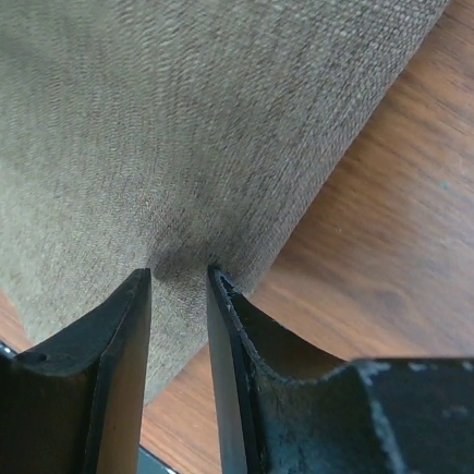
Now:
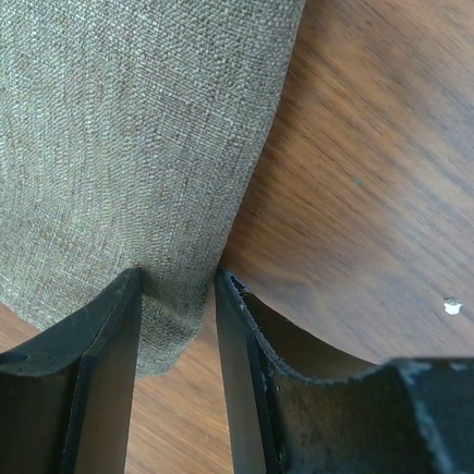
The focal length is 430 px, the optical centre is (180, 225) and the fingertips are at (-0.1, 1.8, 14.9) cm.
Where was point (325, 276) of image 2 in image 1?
[416, 284]
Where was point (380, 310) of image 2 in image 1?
out of view
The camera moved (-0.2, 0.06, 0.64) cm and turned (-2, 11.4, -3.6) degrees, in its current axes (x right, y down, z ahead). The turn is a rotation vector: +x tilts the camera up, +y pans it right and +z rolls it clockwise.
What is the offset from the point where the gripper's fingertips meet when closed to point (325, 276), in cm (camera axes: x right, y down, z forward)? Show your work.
Match in image 1: (416, 284)
Lens distortion: small, but the point shifts too little to triangulate reliably
Depth by eye ~ 13.4 cm
Right of the camera = (x - centre x) * depth / focal length = (325 - 180) * 13.4 / 430 = 4.5 cm
Down from the camera = (y - centre y) * depth / focal length = (276 - 225) * 13.4 / 430 = 1.6 cm
From the fingertips = (right, down, depth) - fingertips = (4.5, 1.6, 13.4) - (-0.1, 1.8, 14.9) = (4.6, -0.2, -1.5) cm
Between the fingers? maybe
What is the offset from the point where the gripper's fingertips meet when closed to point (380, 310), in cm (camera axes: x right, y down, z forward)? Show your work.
Match in image 1: out of view, so can't triangulate
Depth by eye ~ 13.5 cm
Right of the camera = (x - centre x) * depth / focal length = (380 - 180) * 13.5 / 430 = 6.3 cm
Down from the camera = (y - centre y) * depth / focal length = (310 - 225) * 13.5 / 430 = 2.7 cm
From the fingertips = (right, down, depth) - fingertips = (6.3, 2.7, 13.5) - (-0.1, 1.8, 14.9) = (6.4, 0.9, -1.4) cm
Between the fingers? no
